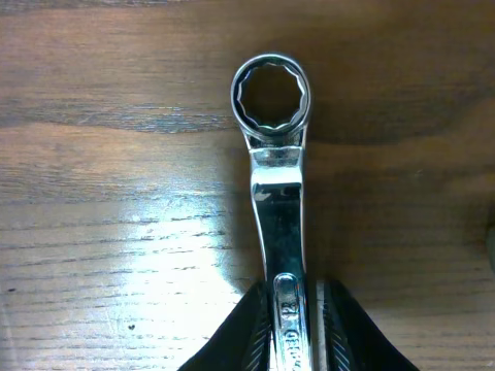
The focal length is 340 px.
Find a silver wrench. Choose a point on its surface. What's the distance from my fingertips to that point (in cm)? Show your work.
Where the fingertips would meet: pixel (295, 306), depth: about 9.5 cm
Silver wrench: pixel (274, 142), depth: about 7.8 cm
Ahead = object depth - fingertip depth = 7.8 - 9.5 = -1.7 cm
Right of the fingertips: about -0.5 cm
Down from the fingertips: about -4.5 cm
Straight-line distance = sqrt(ahead^2 + right^2 + down^2) = sqrt((-1.7)^2 + (-0.5)^2 + (-4.5)^2) = 4.8 cm
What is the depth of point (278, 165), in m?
0.079
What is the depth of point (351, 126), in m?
0.084
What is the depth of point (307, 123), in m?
0.081
